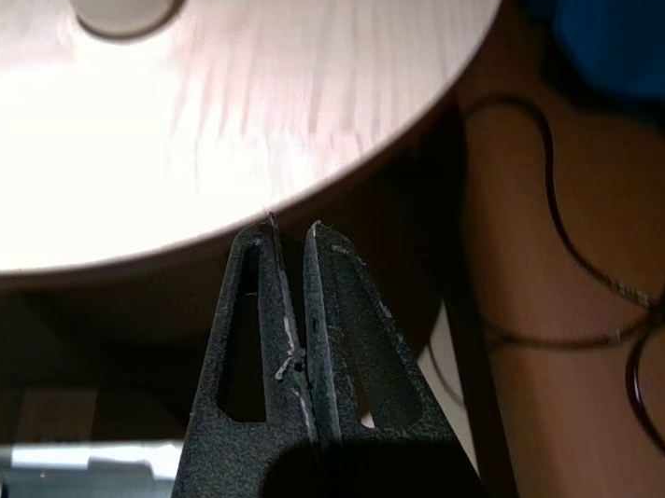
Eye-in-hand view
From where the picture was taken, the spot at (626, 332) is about 24.3 in away.
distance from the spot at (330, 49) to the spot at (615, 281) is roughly 17.0 in
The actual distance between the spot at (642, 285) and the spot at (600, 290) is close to 1.6 in.
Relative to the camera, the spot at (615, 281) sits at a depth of 25.5 in.
